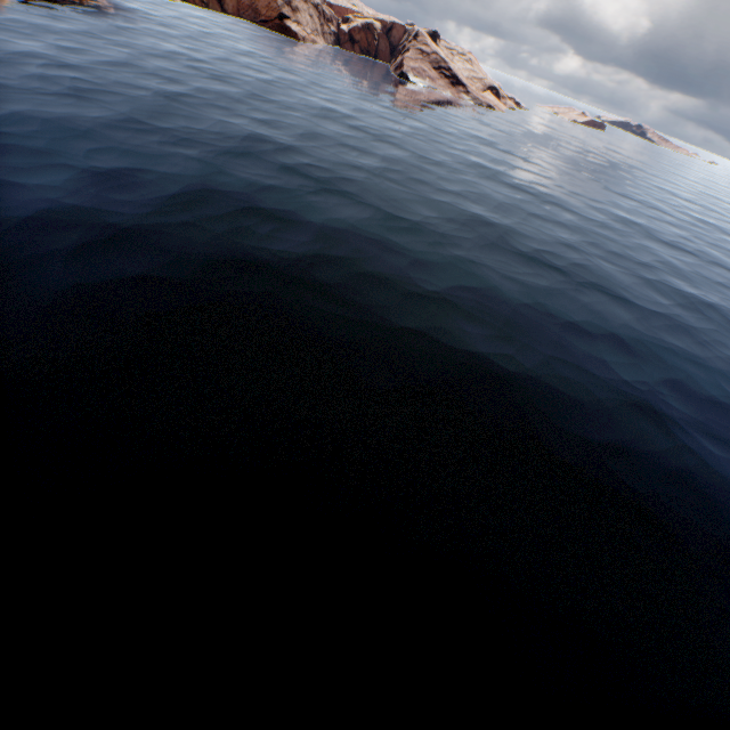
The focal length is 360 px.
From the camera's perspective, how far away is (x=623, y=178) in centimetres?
7131

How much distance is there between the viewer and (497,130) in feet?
237

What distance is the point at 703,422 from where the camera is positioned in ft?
60.4

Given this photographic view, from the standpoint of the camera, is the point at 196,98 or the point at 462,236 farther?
the point at 196,98

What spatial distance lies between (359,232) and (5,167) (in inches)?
721

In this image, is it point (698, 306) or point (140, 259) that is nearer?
point (140, 259)

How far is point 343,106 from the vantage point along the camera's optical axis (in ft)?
162

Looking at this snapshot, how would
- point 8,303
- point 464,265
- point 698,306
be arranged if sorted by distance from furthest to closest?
point 698,306, point 464,265, point 8,303

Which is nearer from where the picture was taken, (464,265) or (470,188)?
(464,265)

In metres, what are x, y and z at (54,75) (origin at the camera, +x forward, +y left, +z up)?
(28.67, 24.42, 22.71)

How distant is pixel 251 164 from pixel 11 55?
2291cm

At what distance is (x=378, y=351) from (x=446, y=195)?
24.5 m

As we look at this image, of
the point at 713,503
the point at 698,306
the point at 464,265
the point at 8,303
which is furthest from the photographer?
the point at 698,306

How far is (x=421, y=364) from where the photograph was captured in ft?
51.8

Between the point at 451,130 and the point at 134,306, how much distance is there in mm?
61129

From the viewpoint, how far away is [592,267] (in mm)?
30250

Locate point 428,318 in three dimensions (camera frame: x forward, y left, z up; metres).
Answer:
(18.44, -3.20, 2.33)

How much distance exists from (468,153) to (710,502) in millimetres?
48775

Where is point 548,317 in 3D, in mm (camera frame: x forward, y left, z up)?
(21953, -11011, 2847)

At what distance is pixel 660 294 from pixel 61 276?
39.5 meters

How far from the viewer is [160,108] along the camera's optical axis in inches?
1172

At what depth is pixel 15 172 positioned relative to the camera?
58.9ft

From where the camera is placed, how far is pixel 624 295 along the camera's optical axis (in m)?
27.7
